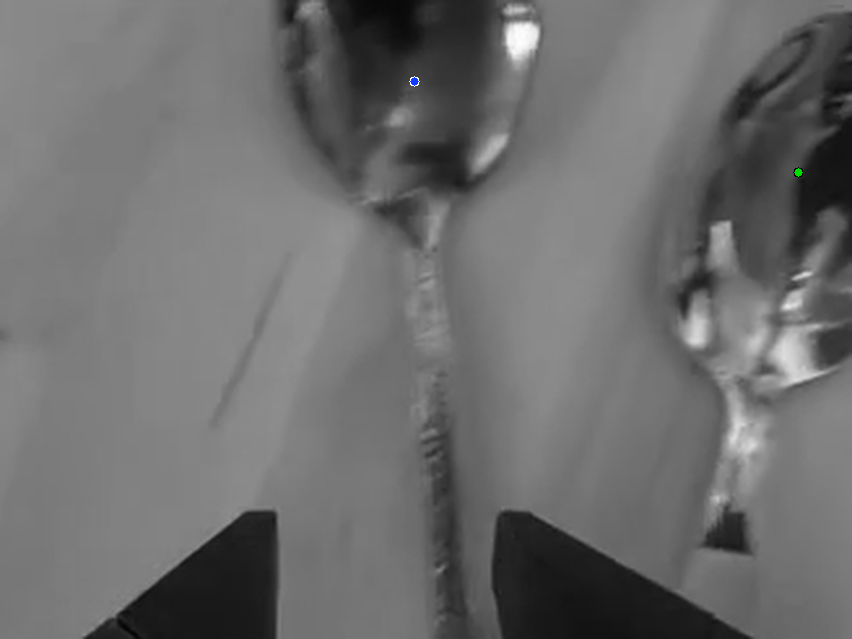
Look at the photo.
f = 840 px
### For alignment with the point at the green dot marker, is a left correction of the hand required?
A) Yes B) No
B) No

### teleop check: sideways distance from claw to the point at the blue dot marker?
0.5 cm right.

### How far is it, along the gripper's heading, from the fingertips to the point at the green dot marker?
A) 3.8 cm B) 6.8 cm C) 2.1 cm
A) 3.8 cm

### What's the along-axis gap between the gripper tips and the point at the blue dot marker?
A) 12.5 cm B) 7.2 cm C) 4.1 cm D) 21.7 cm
C) 4.1 cm

